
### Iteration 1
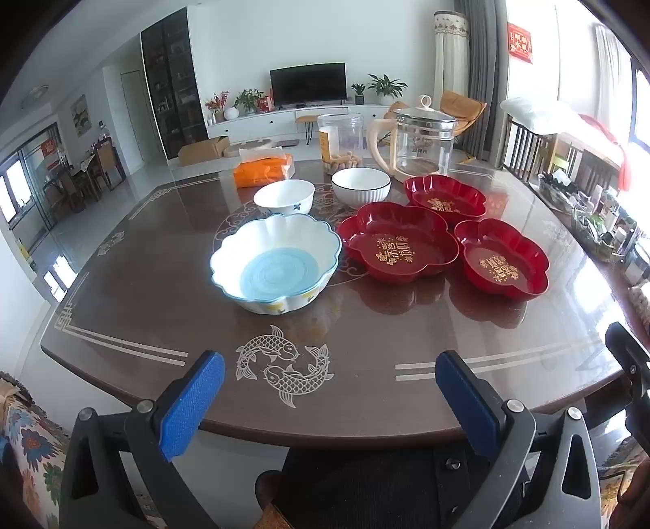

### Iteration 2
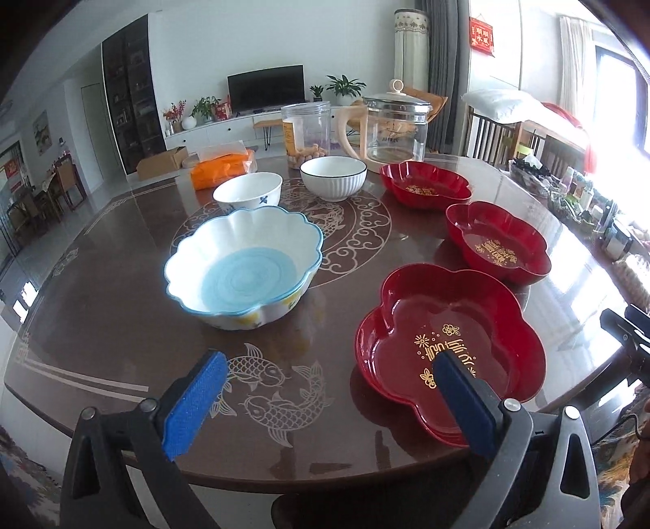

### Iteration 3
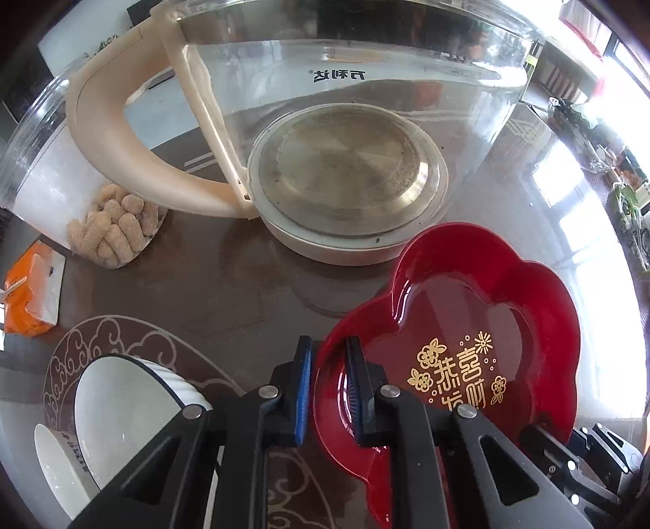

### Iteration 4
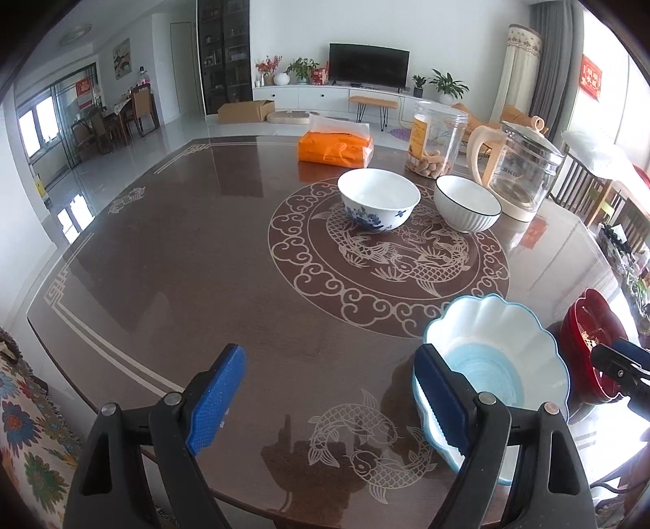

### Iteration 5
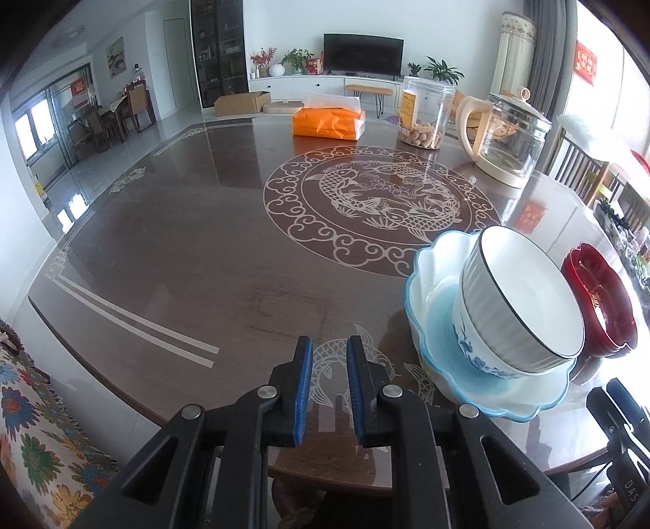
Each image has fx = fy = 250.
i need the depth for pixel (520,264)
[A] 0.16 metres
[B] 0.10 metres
A
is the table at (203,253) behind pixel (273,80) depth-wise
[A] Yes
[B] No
B
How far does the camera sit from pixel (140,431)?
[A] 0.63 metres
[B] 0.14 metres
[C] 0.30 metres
A
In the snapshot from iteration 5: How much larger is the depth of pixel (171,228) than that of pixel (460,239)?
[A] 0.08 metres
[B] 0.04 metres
A
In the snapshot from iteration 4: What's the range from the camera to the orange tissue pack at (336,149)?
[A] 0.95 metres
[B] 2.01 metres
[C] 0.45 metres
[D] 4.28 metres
C
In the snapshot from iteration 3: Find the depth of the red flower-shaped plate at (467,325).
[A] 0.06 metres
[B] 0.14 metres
B
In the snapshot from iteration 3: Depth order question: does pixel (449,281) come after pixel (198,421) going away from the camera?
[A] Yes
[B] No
A
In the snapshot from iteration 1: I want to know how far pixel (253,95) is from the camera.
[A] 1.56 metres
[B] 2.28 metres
B
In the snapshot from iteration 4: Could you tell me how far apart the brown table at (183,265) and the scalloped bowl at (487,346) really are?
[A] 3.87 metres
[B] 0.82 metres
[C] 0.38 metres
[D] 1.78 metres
C
